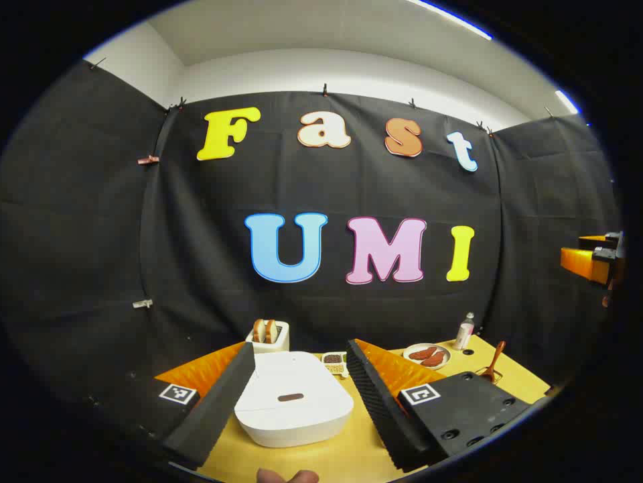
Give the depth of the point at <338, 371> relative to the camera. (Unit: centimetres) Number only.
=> 62.0
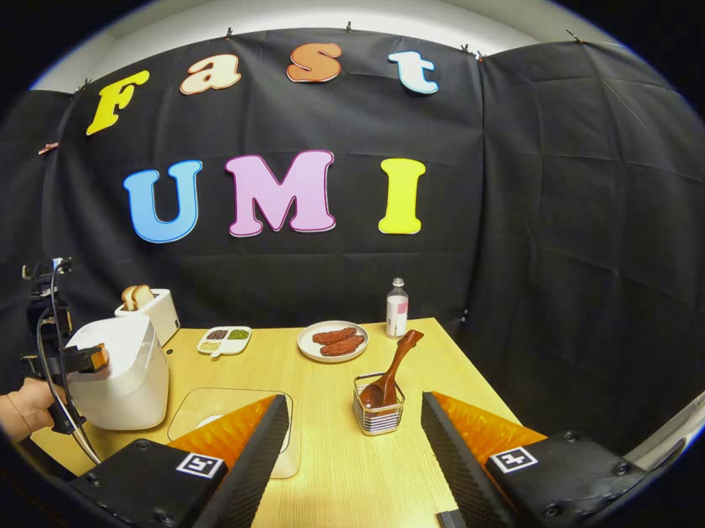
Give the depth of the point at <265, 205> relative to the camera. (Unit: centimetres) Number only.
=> 82.9
